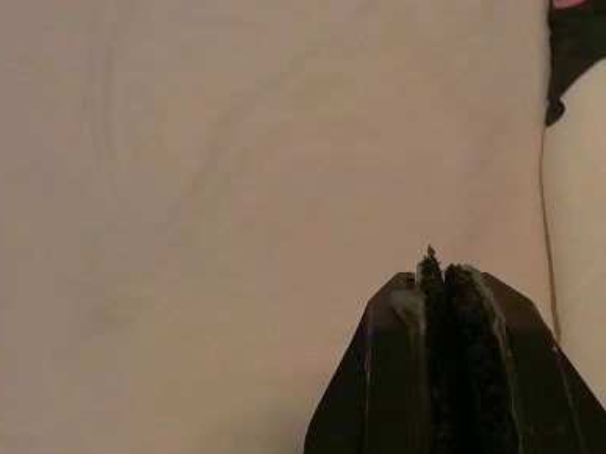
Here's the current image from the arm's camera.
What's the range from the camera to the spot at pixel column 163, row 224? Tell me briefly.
The camera is 15.0 inches from the spot at pixel column 163, row 224.
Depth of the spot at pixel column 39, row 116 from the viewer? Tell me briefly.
16.8 inches or so.
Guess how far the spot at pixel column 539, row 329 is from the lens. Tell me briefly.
Somewhere near 3.1 inches.
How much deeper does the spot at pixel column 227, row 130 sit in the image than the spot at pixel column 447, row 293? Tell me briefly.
Looks like 12.4 inches.
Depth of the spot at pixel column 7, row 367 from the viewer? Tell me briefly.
13.8 inches or so.
